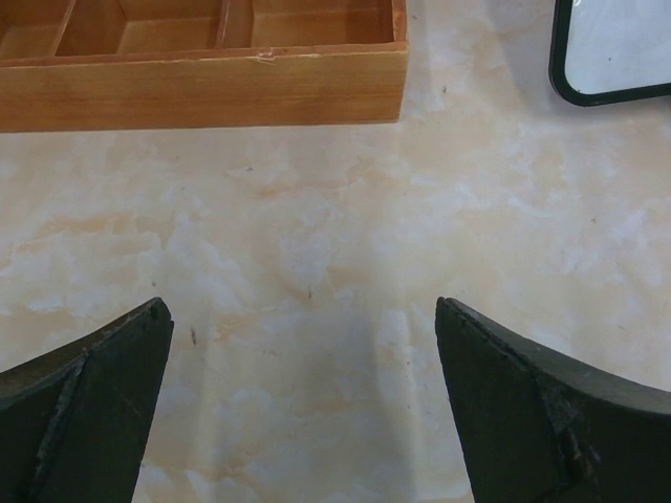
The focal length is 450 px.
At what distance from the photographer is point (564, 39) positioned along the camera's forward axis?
0.209 m

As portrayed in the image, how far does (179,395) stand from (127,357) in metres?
0.091

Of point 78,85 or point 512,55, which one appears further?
point 512,55

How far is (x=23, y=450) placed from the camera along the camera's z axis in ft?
0.218

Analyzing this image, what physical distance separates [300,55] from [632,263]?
0.176 metres

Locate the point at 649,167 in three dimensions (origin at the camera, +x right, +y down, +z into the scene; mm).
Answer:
(153, -41, 231)

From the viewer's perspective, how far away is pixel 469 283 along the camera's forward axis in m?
0.208

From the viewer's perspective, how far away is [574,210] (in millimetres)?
222

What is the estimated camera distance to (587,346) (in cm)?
19.5

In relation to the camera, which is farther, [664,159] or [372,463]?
[664,159]

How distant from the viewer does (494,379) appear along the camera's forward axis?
10.7 centimetres

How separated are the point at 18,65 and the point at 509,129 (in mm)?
249

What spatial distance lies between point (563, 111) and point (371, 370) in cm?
17.1

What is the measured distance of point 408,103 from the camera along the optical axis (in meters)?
0.253

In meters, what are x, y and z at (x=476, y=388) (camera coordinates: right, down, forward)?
(0.035, 0.035, 0.117)

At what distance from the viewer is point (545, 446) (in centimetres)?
8.5

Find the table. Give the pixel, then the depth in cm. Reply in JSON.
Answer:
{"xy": [301, 210], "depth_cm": 22.6}
